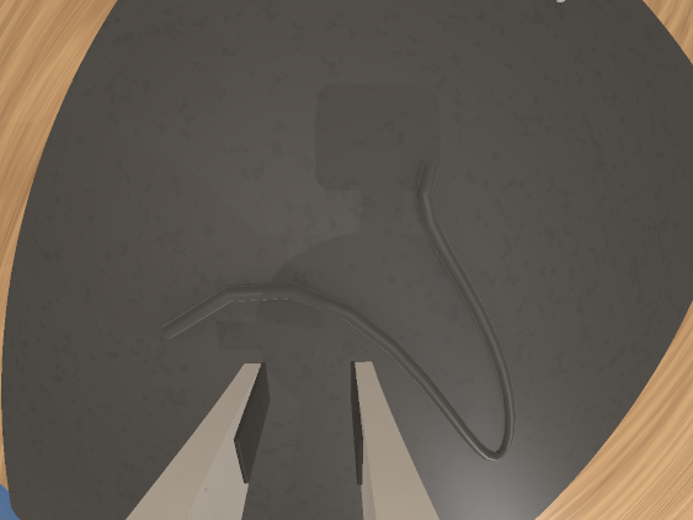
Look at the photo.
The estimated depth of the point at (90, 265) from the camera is 0.15 meters.
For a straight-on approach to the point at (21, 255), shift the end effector 0.16 meters left and 0.04 meters up.
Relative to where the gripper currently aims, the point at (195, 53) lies 0.05 meters left and 0.13 meters up.
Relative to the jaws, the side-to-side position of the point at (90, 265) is 0.11 meters left.
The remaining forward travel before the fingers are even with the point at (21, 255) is 0.04 meters.
